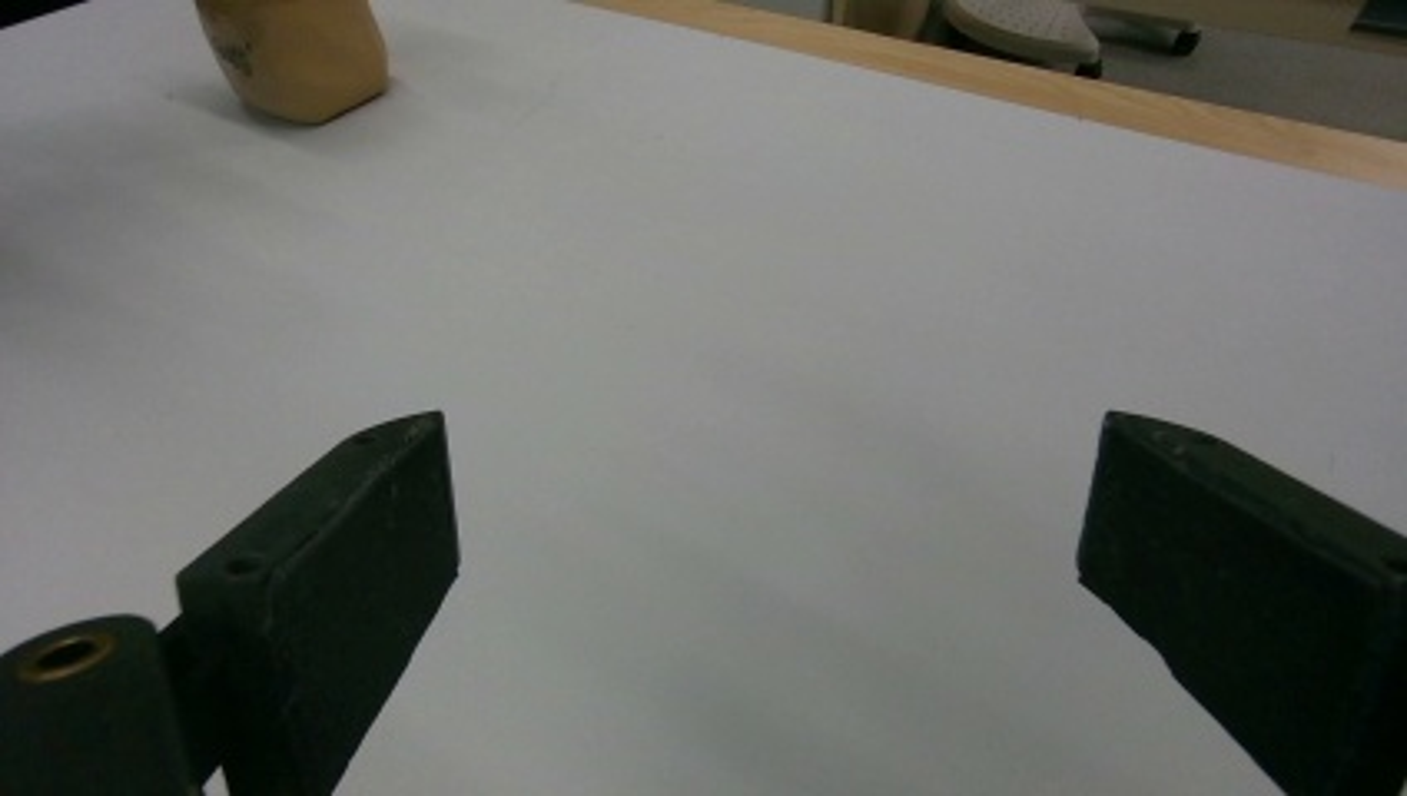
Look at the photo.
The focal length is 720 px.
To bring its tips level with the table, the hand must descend 8.1 cm.
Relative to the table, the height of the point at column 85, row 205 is 0.0 cm.
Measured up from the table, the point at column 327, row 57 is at 2.9 cm.
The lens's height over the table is 16.9 cm.
